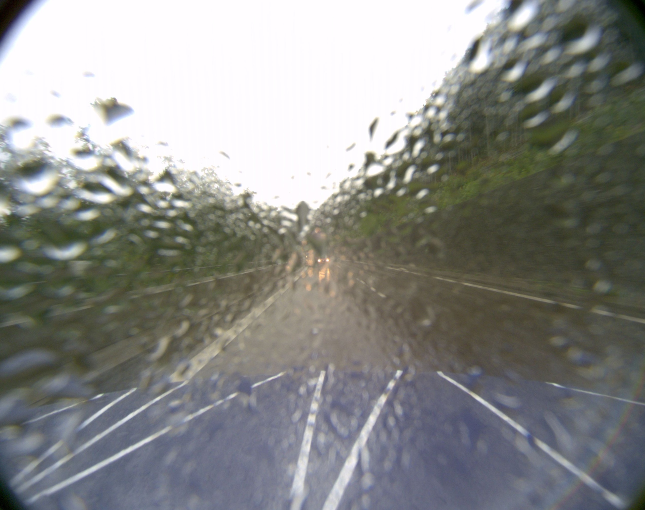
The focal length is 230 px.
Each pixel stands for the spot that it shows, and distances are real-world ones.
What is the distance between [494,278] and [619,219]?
171 inches

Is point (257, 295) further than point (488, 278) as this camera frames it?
No

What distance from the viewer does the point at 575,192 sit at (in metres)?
7.81

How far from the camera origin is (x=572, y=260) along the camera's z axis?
7206 millimetres

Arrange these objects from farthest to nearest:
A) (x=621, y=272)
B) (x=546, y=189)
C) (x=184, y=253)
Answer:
(x=184, y=253) → (x=546, y=189) → (x=621, y=272)

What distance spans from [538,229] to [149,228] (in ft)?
115

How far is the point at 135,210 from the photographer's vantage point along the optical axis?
21.4m

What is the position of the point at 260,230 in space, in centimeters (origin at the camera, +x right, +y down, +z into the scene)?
(-952, -400, 3429)

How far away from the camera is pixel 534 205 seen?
30.3 feet

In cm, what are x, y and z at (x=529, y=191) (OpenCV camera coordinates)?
(884, -280, 971)

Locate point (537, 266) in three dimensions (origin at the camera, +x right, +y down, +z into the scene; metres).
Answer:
(7.82, 0.32, 8.29)

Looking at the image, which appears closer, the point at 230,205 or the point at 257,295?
the point at 257,295

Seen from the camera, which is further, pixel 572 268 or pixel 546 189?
pixel 546 189

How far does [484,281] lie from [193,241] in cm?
2297

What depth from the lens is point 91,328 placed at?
340 cm

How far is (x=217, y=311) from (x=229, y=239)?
19.3 m

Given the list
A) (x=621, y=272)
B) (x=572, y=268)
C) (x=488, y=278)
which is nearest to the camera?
(x=621, y=272)

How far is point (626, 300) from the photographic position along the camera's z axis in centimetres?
567

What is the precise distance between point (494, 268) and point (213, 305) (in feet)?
38.5

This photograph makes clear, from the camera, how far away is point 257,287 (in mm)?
11264

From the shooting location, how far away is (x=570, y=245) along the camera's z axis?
24.3ft

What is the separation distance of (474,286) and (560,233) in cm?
341

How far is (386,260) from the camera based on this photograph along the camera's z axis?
2715 cm
